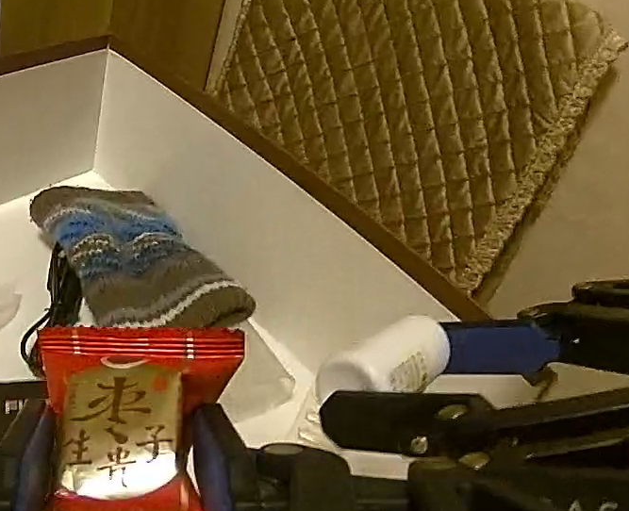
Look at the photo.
The distance between the camera and the spot at pixel (x=401, y=152) comes out to 74.9 cm.
In camera coordinates, the spot at pixel (x=75, y=487) has a depth of 13.2 cm.
The distance between the lens and the spot at pixel (x=13, y=15) is 64.5 cm.
The image puts the spot at pixel (x=273, y=50) at a depth of 80.1 cm.
Between the spot at pixel (x=478, y=367) and the spot at pixel (x=550, y=446), the lens is nearest to the spot at pixel (x=550, y=446).
From where the picture was taken, the spot at pixel (x=396, y=379) is about 21.6 cm away.
Measured in 3D, the distance from the spot at pixel (x=550, y=446) to the spot at pixel (x=478, y=367) is 8.8 cm.
